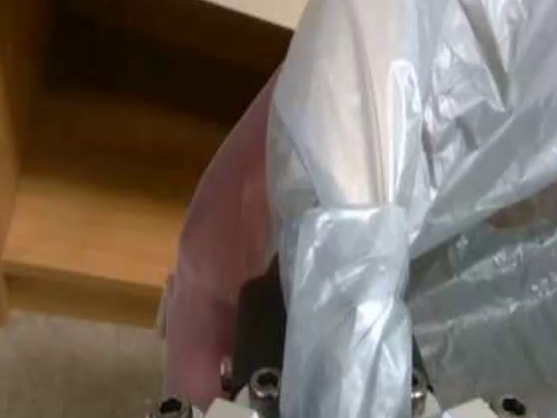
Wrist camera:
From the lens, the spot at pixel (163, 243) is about 43.7 centimeters away.
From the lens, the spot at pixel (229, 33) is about 62.3 centimeters away.
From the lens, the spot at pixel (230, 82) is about 61.6 centimeters away.
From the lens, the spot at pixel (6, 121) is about 34.1 centimeters away.
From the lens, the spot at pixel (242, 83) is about 62.3 centimeters away.
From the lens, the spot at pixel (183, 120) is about 54.2 centimeters away.
